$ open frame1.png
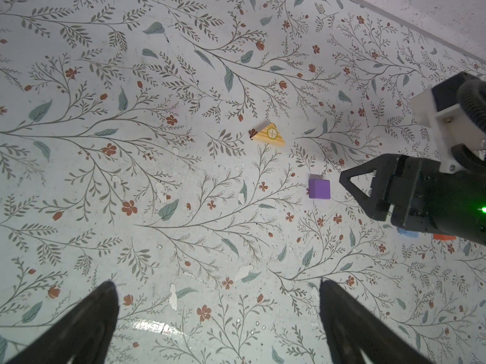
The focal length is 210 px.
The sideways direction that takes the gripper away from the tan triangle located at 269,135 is left.
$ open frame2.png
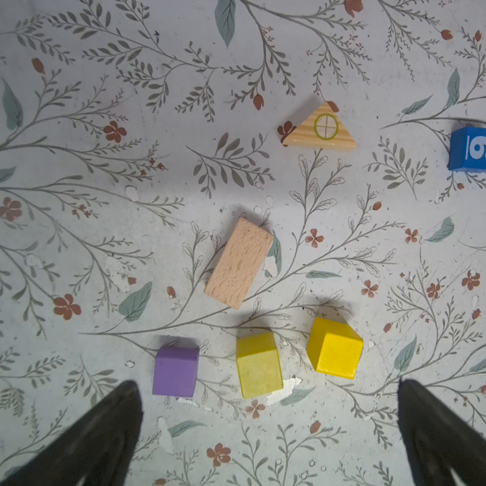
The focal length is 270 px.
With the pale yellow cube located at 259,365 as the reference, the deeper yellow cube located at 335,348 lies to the right in the picture.
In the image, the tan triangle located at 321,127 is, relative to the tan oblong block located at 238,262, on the right.
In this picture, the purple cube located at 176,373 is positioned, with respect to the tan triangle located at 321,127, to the left.
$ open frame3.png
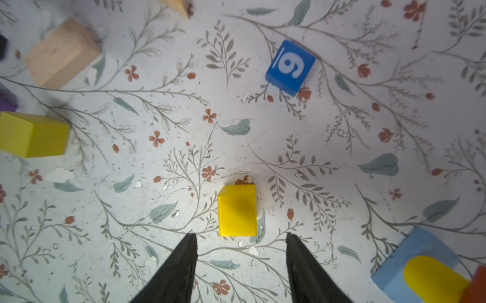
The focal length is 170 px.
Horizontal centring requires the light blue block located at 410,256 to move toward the left.
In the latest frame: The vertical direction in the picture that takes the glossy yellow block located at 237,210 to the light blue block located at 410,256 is down.
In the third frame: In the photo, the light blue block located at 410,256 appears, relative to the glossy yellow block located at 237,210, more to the right.
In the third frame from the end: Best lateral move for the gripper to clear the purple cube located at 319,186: left.
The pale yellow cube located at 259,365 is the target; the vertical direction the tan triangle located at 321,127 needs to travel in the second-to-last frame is down.
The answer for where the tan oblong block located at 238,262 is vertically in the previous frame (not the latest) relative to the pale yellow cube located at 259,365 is up.
